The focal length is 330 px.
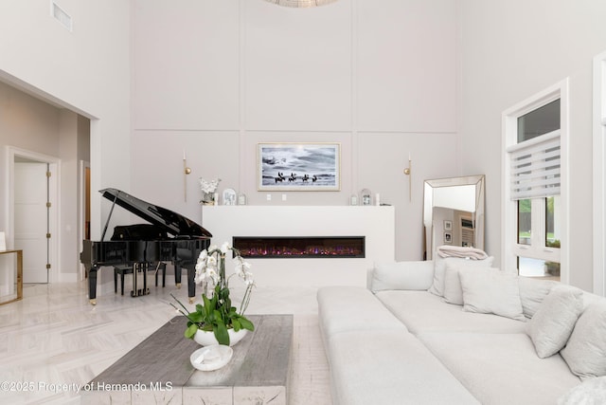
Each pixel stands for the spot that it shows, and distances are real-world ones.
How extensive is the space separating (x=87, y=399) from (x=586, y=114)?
14.8ft

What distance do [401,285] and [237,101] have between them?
4185 millimetres

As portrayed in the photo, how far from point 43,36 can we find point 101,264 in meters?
2.74

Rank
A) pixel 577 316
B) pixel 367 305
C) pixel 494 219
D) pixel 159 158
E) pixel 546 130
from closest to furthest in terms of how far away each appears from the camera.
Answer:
pixel 577 316
pixel 367 305
pixel 546 130
pixel 494 219
pixel 159 158

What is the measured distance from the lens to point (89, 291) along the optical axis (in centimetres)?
433

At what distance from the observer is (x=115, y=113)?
17.5ft

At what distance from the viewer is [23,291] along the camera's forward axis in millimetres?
5082

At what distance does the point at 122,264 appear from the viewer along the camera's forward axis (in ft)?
13.6

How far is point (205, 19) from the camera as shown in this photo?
19.0 ft

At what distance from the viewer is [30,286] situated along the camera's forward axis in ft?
17.8

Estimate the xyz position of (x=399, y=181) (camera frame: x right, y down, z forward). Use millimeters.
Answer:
(1723, -373, 5941)

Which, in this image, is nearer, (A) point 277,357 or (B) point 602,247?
(A) point 277,357

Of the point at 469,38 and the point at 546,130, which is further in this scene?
the point at 469,38

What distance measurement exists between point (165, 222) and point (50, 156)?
3094 millimetres

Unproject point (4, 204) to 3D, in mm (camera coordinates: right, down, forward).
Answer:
(-4355, 28, 4832)

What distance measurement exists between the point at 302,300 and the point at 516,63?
4.20m

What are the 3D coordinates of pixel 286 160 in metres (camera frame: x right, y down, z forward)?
(-0.29, -0.74, 5.86)

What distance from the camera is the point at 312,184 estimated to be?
5867mm

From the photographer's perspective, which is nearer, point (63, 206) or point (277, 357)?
point (277, 357)

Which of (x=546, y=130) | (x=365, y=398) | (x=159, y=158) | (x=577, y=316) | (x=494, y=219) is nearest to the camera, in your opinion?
(x=365, y=398)

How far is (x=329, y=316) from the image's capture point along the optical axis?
2.57m

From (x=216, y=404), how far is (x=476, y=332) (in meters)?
1.77

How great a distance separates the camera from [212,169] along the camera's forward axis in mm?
5840
